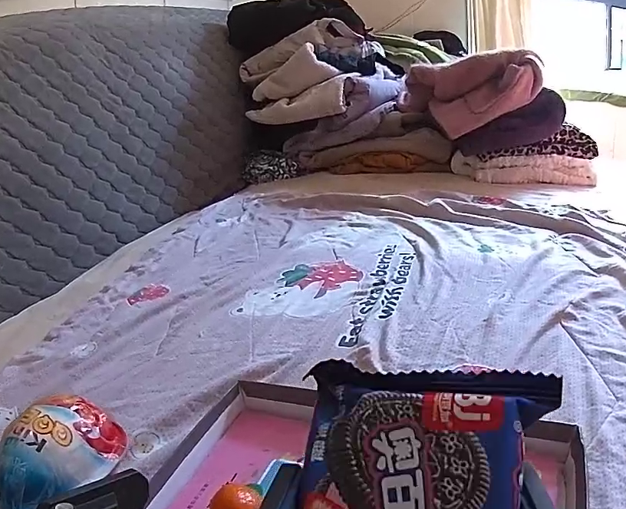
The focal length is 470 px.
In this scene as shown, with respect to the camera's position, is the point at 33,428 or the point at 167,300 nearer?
the point at 33,428

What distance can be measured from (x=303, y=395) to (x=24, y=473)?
0.285m

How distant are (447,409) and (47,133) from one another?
0.984m

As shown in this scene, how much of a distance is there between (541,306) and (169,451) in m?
0.439

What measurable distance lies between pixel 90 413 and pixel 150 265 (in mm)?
647

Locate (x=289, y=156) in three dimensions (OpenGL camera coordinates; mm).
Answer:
(-76, 292, -1392)

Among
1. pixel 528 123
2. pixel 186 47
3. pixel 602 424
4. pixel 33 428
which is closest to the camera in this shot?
pixel 33 428

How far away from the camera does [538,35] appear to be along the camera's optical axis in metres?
2.304

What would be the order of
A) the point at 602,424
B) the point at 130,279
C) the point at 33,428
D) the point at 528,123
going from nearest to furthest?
the point at 33,428 → the point at 602,424 → the point at 130,279 → the point at 528,123

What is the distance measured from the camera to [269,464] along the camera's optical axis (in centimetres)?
35.4

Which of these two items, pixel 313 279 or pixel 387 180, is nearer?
pixel 313 279

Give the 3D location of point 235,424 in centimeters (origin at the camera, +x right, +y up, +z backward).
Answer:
(-7.4, -15.0, -40.7)

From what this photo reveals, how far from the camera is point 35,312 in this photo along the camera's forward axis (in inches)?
28.72

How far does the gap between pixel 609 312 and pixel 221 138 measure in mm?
1132

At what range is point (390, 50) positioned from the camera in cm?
169.4

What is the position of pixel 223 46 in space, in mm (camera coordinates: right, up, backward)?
(-308, 672, -1396)

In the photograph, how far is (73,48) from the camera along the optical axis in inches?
35.08

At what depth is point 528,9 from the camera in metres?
2.091

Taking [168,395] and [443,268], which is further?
[443,268]

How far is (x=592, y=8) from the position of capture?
2.542m

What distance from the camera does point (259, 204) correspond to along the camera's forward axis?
1.037 meters

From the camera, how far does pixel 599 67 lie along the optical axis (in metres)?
2.594

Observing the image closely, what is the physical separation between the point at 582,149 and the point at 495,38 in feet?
4.718
